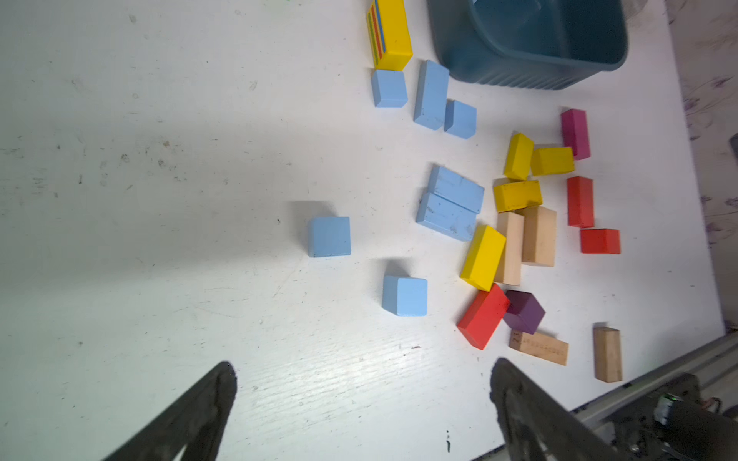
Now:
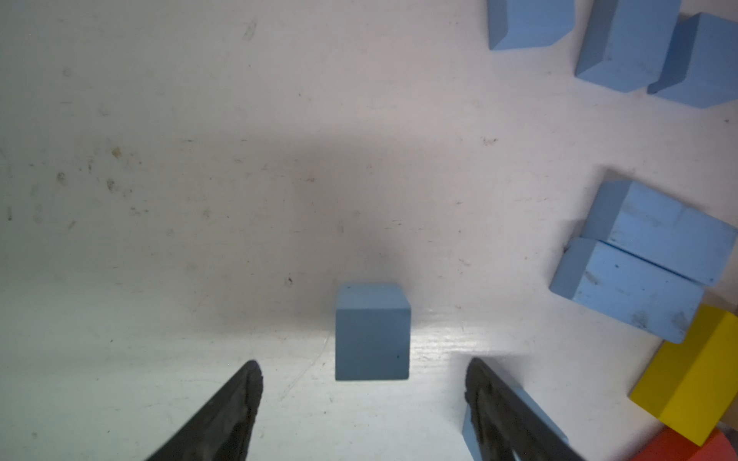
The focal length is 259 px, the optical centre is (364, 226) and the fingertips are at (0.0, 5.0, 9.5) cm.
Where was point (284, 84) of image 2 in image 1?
[273, 113]
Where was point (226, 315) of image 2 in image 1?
[238, 243]
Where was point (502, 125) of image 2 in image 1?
[385, 141]
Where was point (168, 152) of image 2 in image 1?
[201, 145]
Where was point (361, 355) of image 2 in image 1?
[326, 242]
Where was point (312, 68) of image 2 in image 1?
[288, 107]
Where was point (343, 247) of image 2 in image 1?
[309, 201]
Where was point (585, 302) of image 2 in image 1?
[429, 222]
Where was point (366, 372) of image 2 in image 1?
[329, 251]
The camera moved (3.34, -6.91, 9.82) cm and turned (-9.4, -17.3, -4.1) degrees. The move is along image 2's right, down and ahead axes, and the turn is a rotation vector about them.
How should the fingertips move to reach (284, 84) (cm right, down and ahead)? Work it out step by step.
Same point in image 1: (273, 113)
Lens distortion: small
Corrected for the turn = (273, 113) rotated by (9.4, 17.3, 4.1) degrees = (360, 62)
Parallax in x = 360 - 284 = 76 px
Pixels from centre = 360 - 364 = -4 px
Depth = (focal length * move right - pixels from centre * move ahead) / parallax = (259 * 3.34 - (-4) * 9.82) / 76 = (865.06 - (-39.28)) / 76 = 904.34 / 76 = 11.9 cm
Right of the camera ≈ -3.7 cm
Down from the camera ≈ -6.1 cm
From the fingertips = (right, down, depth) - fingertips = (-3.7, -6.1, 11.9) - (0.0, 5.0, 9.5) = (-3.7, -11.1, 2.4) cm
If I closed now, would that point be between the fingertips? no
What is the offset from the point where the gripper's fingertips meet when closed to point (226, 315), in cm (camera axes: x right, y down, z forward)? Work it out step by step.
Same point in image 1: (238, 243)
Lens distortion: small
Corrected for the turn = (238, 243) rotated by (9.4, 17.3, 4.1) degrees = (325, 195)
Parallax in y = 195 - 315 = -120 px
Pixels from centre = 195 - 226 = -31 px
Depth = (focal length * move down - pixels from centre * move ahead) / parallax = (259 * (-6.91) - (-31) * 9.82) / (-120) = (-1789.69 - (-304.42)) / (-120) = -1485.27 / (-120) = 12.4 cm
Right of the camera ≈ -6.6 cm
Down from the camera ≈ 4.0 cm
From the fingertips = (right, down, depth) - fingertips = (-6.6, 4.0, 12.4) - (0.0, 5.0, 9.5) = (-6.6, -1.0, 2.9) cm
If I closed now, would that point be between the fingertips? no
